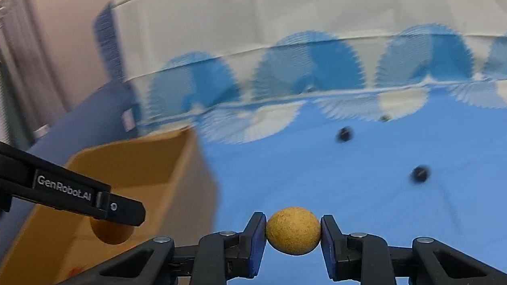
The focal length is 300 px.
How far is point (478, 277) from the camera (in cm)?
6.1
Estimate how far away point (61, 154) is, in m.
0.49
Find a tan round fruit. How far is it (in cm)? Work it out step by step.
Location: (293, 230)
Endpoints: (293, 207), (293, 255)
Size in the image = 255 - 207 = 48 px
Real size ≈ 2.2 cm
Distance from the camera = focal length * real size / size in the image = 300 * 2.2 / 48 = 13.8 cm
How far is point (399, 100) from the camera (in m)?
0.65
